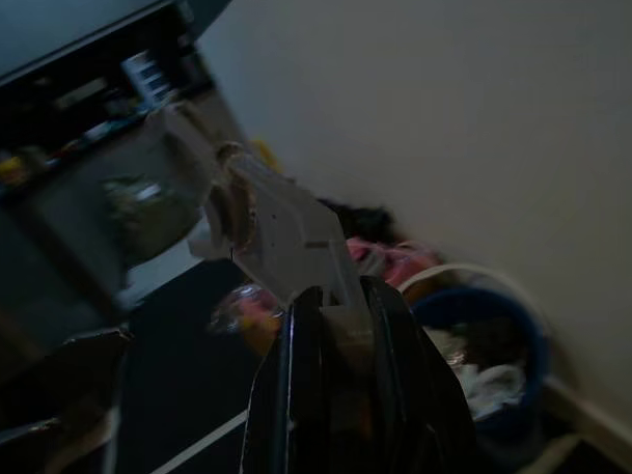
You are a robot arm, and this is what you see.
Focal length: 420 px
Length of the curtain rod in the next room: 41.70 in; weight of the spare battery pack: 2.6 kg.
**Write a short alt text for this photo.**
A dim, tilted view of a cluttered room corner, with dark gripper jaws holding a pale, translucent object in front of a plain wall.

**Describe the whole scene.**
The photo shows a dimly lit corner of a room, seen at a tilt, with a gripper in the foreground holding a pale, see-through object. Behind it are a blue bucket-like container with assorted items inside, some pink and dark items by the wall, and a cluttered shelf at the upper left. A plain pale wall fills much of the right side.

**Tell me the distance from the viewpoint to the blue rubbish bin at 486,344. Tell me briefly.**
The blue rubbish bin at 486,344 appears at a camera distance of 0.829 metres.

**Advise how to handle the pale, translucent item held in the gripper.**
Keep a gentle but steady grip on it, and move it slowly so it doesn't bend, slip or knock against anything.

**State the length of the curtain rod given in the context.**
41.70 in

